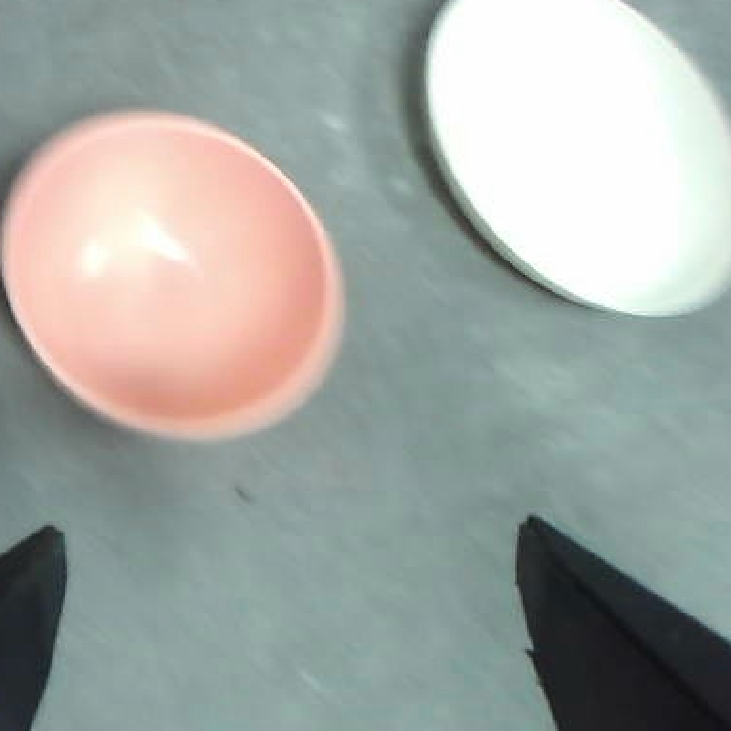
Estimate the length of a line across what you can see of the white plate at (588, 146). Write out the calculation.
Physical span ≈ 20.7 cm
Opposite edges: (446, 6), (725, 285)
Span in pixels = sqrt((725 - 446)^2 + (285 - 6)^2) = 395 px
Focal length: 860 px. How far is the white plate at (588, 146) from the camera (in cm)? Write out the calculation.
Distance = focal length * physical span / span in pixels = 860 * 20.7 / 395 = 45.1 cm
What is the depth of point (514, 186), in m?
0.448
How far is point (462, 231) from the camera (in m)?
0.433
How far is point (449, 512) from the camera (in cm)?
37.8
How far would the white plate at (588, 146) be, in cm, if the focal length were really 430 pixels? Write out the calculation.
Distance = focal length * physical span / span in pixels = 430 * 20.7 / 395 = 22.5 cm
